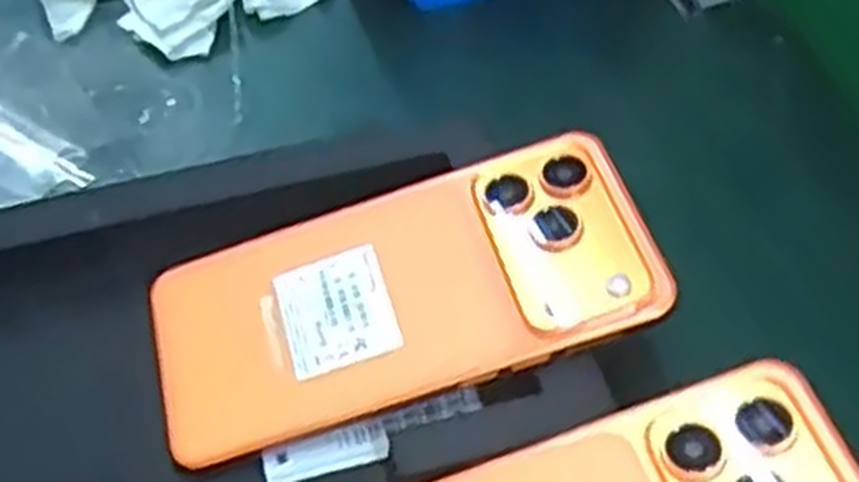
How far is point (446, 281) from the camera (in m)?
0.347
